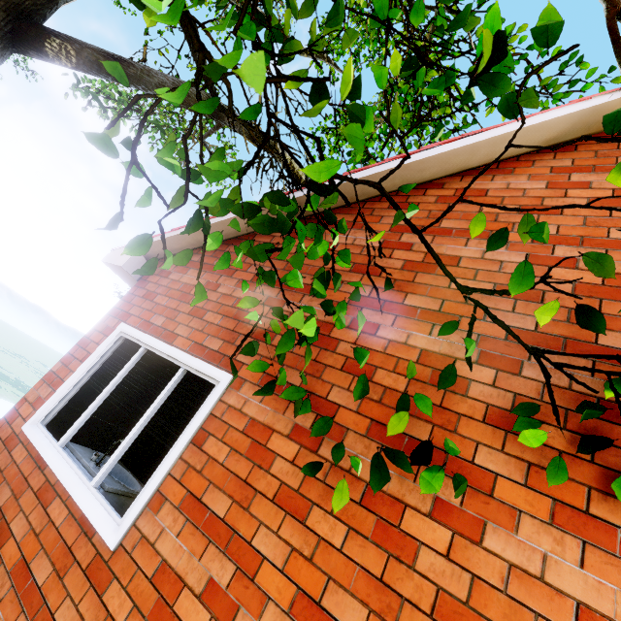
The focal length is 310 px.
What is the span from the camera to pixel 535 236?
4.73 feet

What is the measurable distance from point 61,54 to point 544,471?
6118mm

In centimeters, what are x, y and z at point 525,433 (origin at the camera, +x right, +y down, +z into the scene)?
(111, 63, 160)

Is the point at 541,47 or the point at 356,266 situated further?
the point at 356,266

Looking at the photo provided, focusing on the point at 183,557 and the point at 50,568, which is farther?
the point at 50,568

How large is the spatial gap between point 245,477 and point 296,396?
2.42ft

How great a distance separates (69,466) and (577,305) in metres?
3.89

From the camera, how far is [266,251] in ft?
5.20

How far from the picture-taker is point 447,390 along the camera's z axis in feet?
6.81

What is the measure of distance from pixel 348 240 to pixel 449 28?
1999 mm

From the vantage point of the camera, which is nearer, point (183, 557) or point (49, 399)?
point (183, 557)

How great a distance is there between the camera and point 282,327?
291 centimetres

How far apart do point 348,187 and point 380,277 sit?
136cm

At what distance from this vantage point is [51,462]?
9.12 feet

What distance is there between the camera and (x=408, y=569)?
159 centimetres

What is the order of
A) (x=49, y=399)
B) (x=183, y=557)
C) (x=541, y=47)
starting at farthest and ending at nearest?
(x=49, y=399) → (x=183, y=557) → (x=541, y=47)

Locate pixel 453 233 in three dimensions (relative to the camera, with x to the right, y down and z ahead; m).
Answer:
(1.35, -0.73, 2.94)

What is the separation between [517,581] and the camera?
4.73ft

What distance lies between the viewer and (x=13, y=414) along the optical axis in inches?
135

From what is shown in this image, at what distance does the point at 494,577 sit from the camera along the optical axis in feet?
4.84

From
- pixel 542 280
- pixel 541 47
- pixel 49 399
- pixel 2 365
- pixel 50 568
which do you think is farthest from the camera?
pixel 2 365

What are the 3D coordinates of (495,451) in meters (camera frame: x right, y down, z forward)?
(1.06, 0.81, 1.78)

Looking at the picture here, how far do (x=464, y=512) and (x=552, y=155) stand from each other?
346 cm
